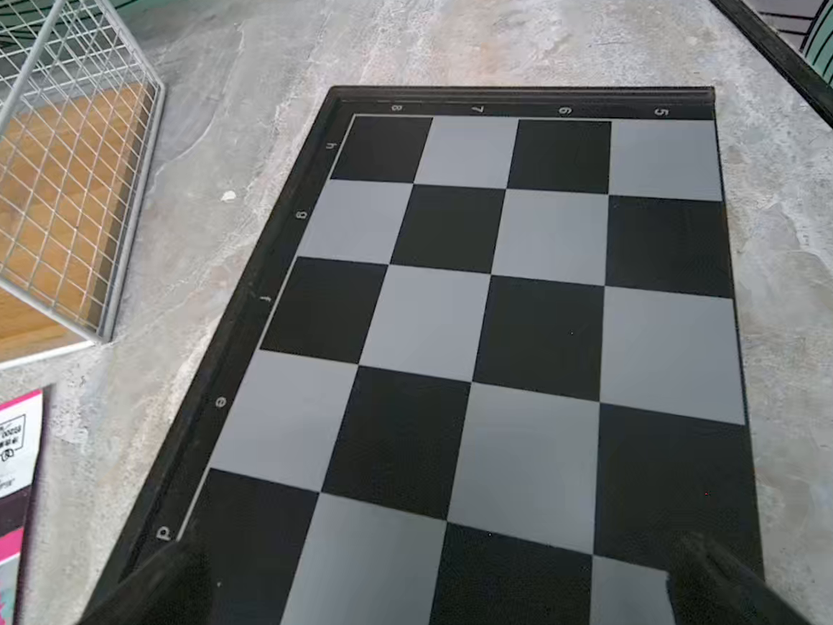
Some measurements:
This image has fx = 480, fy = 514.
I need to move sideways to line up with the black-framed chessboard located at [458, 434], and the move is one centimetre to the right.
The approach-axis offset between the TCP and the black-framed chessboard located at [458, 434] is six centimetres.
